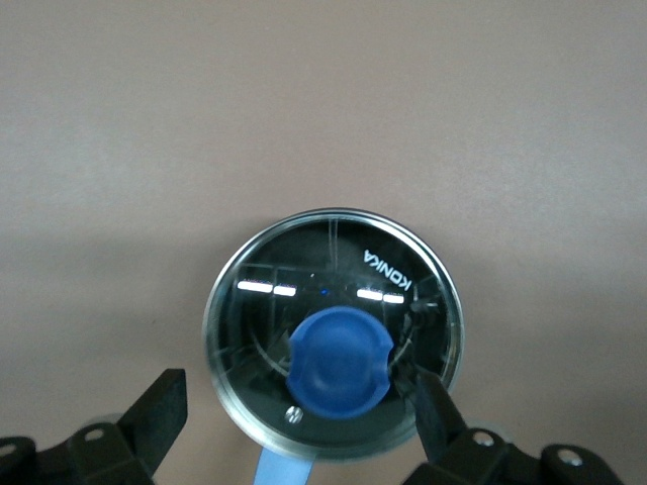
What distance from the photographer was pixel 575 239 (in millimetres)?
344

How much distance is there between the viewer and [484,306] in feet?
1.138

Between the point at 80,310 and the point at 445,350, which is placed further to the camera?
the point at 80,310

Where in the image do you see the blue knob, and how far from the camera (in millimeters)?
[338,362], 215 millimeters

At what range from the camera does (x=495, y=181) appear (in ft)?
1.109

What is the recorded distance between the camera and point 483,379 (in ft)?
1.155

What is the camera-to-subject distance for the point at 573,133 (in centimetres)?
33.6

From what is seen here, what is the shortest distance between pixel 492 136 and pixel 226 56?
23.6 cm

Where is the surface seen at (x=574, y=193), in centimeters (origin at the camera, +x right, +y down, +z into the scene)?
(21.7, -4.7, 34.0)

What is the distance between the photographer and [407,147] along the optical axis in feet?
1.098

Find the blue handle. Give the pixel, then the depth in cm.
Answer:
(280,471), 27.0 cm

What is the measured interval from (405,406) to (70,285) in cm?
29.7

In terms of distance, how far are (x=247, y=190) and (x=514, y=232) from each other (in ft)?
0.772

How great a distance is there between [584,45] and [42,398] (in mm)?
564

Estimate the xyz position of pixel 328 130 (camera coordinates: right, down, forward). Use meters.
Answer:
(0.001, -0.099, 0.333)

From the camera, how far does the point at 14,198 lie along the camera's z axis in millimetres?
333

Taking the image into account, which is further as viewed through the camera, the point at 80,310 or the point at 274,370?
the point at 80,310

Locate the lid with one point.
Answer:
(297, 413)

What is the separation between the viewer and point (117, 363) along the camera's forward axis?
34.5 centimetres
